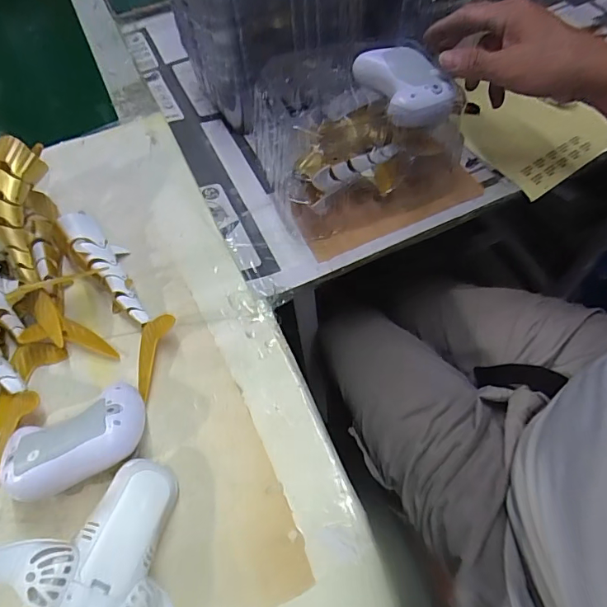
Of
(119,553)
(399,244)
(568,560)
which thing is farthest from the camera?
(399,244)

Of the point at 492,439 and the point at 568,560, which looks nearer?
the point at 568,560

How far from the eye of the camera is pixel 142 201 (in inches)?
20.97

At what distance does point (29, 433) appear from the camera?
1.219ft

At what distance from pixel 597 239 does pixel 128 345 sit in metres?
1.043

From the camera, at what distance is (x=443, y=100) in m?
0.436

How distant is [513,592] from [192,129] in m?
0.629

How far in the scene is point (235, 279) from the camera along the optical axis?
470 mm

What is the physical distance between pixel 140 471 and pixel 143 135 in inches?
16.53

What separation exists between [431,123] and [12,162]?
40.6 centimetres

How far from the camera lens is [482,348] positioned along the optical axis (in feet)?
2.044

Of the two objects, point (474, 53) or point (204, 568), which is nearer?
point (204, 568)

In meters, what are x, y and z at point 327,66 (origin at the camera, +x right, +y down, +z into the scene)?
(0.025, -0.255, 0.498)

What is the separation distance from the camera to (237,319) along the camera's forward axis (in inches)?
17.58

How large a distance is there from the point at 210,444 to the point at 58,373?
0.551 feet

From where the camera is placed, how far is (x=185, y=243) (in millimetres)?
499

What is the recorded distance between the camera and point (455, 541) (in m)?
0.485

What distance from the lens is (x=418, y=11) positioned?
52.7 centimetres

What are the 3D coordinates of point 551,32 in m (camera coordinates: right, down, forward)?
(0.214, -0.233, 0.399)

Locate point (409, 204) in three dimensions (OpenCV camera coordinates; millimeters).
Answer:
(120, -112, 524)

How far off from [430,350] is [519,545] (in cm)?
25.1

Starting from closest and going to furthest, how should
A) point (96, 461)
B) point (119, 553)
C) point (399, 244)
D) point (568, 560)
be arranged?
point (568, 560), point (119, 553), point (96, 461), point (399, 244)

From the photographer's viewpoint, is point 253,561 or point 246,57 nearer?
point 253,561
